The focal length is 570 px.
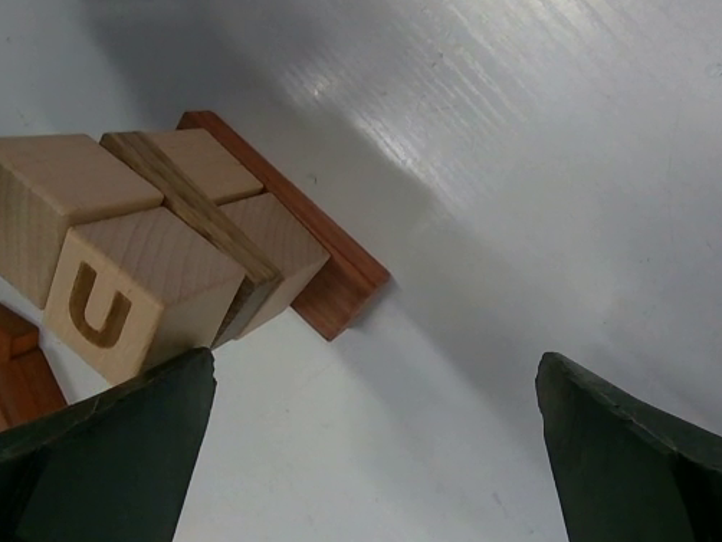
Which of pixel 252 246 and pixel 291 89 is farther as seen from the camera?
pixel 291 89

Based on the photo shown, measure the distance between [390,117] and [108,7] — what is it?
11.8cm

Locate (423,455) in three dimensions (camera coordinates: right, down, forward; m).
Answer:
(0.024, 0.070, 0.211)

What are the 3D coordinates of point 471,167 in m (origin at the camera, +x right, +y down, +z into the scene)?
(0.034, -0.032, 0.175)

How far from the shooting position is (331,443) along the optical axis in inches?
8.97

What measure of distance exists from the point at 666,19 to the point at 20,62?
9.47 inches

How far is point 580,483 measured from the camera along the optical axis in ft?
0.361

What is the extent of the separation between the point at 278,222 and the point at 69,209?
65 millimetres

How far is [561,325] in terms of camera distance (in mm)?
176

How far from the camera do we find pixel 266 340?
22.7cm

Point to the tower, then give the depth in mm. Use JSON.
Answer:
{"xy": [138, 246], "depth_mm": 133}

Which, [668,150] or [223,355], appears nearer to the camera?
[668,150]

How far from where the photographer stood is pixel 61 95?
0.237m

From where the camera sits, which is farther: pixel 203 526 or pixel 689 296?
pixel 203 526

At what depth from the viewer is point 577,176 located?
16.2 centimetres

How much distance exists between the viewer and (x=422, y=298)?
19.4 cm

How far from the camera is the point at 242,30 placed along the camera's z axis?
0.195 m

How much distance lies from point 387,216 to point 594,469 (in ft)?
0.363
